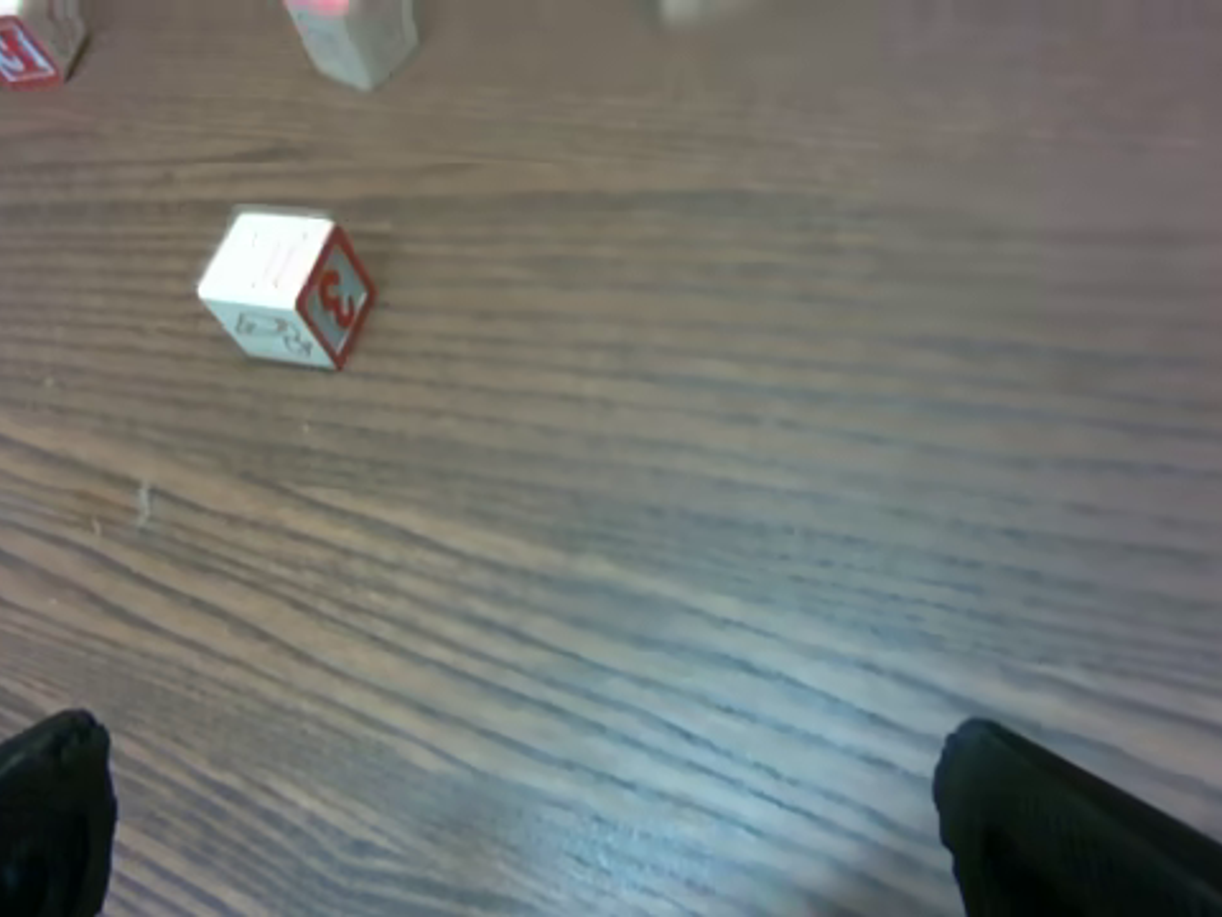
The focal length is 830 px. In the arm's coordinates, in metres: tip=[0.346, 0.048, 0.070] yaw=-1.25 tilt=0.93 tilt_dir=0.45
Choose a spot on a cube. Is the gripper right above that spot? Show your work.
Cube: pixel (288, 291)
Going straight down, the gripper lands at: (611, 818)
Offset right in the image ≈ -0.077 m
Offset up in the image ≈ 0.121 m
Image right, in the arm's axes = (cos(yaw), sin(yaw)) = (cos(-1.25), sin(-1.25)) = (0.315, -0.949)
Image up, in the arm's axes = (-sin(yaw), cos(yaw)) = (0.949, 0.315)
Move = offset right × image right + offset up × image up = -0.077 × (0.315, -0.949) + 0.121 × (0.949, 0.315) = (0.091, 0.111) m
Goal = tip + move = (0.346, 0.048) + (0.091, 0.111) = (0.437, 0.159) m
Length of the move = √(0.091² + 0.111²) = 0.144 m
Lined up (within 0.02 m)? 0.144 ≥ 0.02, so no
